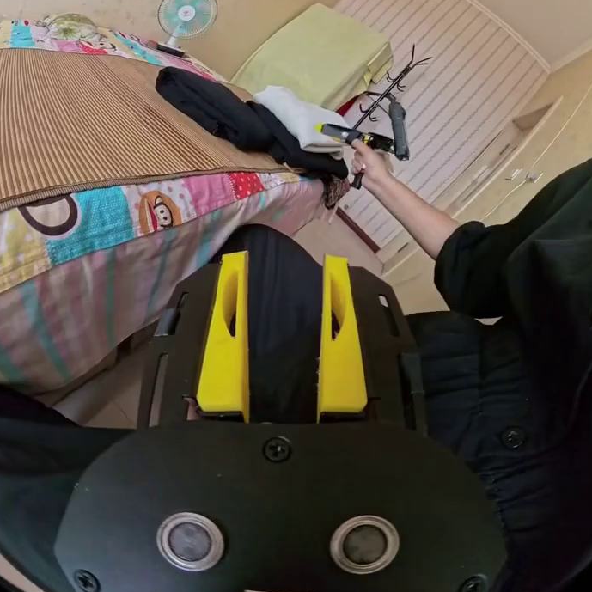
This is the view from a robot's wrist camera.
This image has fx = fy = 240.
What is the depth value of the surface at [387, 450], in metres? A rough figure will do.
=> Close to 0.05 m.
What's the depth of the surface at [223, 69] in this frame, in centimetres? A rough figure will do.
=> Approximately 148 cm.
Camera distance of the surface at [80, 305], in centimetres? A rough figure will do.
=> I'd estimate 23 cm.
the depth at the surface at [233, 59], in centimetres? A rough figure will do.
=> Maybe 144 cm.
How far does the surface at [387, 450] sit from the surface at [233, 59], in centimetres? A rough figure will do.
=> That's roughly 257 cm.
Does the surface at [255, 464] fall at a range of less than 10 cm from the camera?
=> yes
